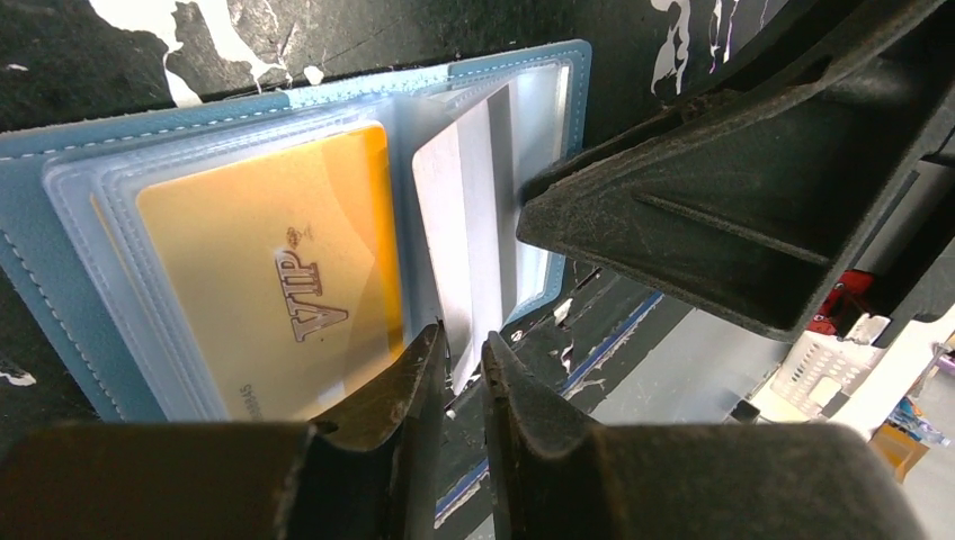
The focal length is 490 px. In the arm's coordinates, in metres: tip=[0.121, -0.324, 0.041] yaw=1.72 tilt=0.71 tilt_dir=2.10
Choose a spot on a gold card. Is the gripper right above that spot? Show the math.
Gold card: at (269, 227)
Spot straight below the gripper: (452, 325)
Offset right in the image ≈ -0.044 m
Offset up in the image ≈ 0.048 m
Image right, in the arm's axes = (cos(yaw), sin(yaw)) = (cos(1.72), sin(1.72)) = (-0.149, 0.989)
Image up, in the arm's axes = (-sin(yaw), cos(yaw)) = (-0.989, -0.149)
Move = offset right × image right + offset up × image up = -0.044 × (-0.149, 0.989) + 0.048 × (-0.989, -0.149) = (-0.041, -0.051) m
New position = tip + move = (0.121, -0.324) + (-0.041, -0.051) = (0.080, -0.375) m
Distance to move = √((-0.041)² + (-0.051)²) = 0.065 m
Lined up (within 0.02 m)? 0.065 ≥ 0.02, so no
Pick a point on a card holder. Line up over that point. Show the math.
Card holder: at (85, 269)
Spot straight below the gripper: (452, 325)
Offset right in the image ≈ -0.078 m
Offset up in the image ≈ 0.047 m
Image right, in the arm's axes = (cos(yaw), sin(yaw)) = (cos(1.72), sin(1.72)) = (-0.149, 0.989)
Image up, in the arm's axes = (-sin(yaw), cos(yaw)) = (-0.989, -0.149)
Move = offset right × image right + offset up × image up = -0.078 × (-0.149, 0.989) + 0.047 × (-0.989, -0.149) = (-0.035, -0.084) m
New position = tip + move = (0.121, -0.324) + (-0.035, -0.084) = (0.086, -0.408) m
Distance to move = √((-0.035)² + (-0.084)²) = 0.091 m
Lined up already (within 0.02 m)? 0.091 ≥ 0.02, so no
